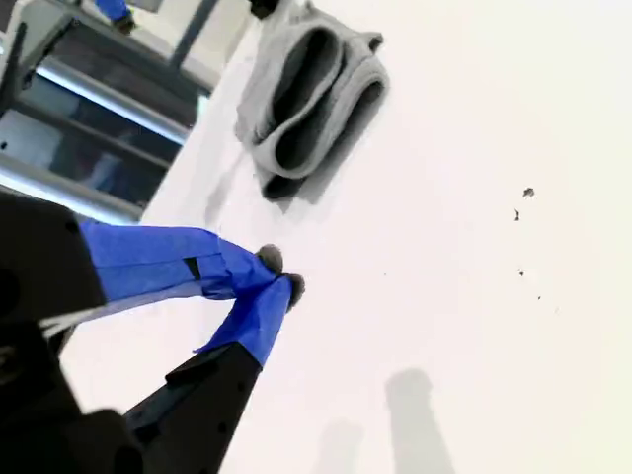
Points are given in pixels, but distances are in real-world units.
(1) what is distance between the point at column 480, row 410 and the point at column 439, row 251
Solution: Somewhere around 2.4 inches.
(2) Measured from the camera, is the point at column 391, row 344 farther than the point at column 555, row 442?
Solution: Yes
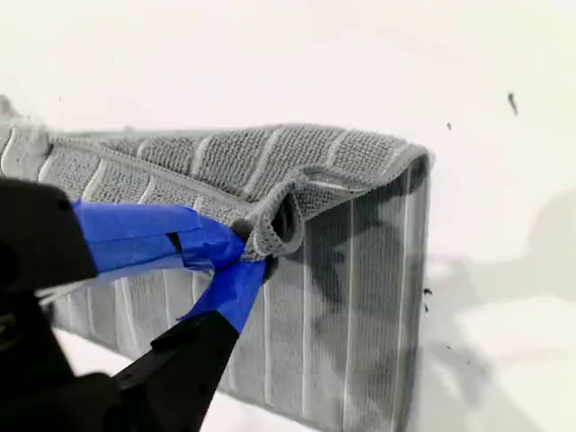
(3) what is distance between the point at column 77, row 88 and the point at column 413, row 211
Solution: Somewhere around 8.0 inches.
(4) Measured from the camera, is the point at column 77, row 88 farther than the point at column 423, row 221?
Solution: Yes
